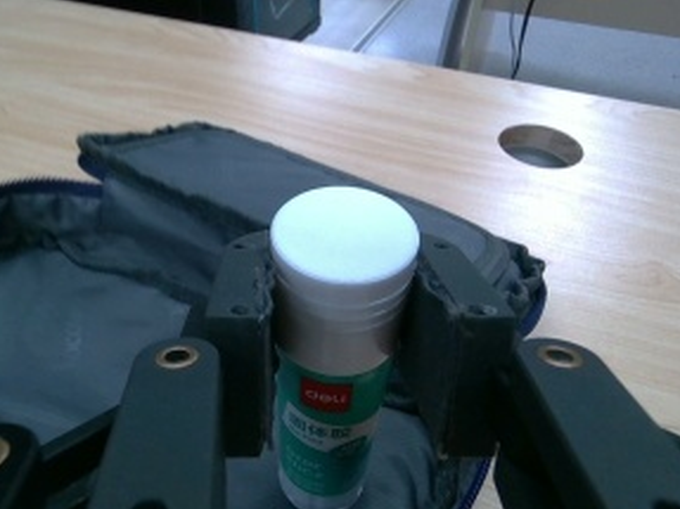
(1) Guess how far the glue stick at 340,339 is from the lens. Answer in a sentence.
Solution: The estimated depth of the glue stick at 340,339 from the camera is 88mm.
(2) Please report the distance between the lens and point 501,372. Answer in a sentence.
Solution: Point 501,372 appears at a camera distance of 77mm.
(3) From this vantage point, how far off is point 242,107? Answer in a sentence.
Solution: The camera sees point 242,107 at a depth of 351mm.
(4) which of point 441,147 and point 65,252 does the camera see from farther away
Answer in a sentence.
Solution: Looking at point 441,147 and point 65,252, the one further back is point 441,147.
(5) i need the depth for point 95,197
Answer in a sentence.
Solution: In camera coordinates, point 95,197 has a depth of 229mm.
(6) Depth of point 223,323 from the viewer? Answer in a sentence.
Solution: The camera's distance to point 223,323 comes out to 73mm.
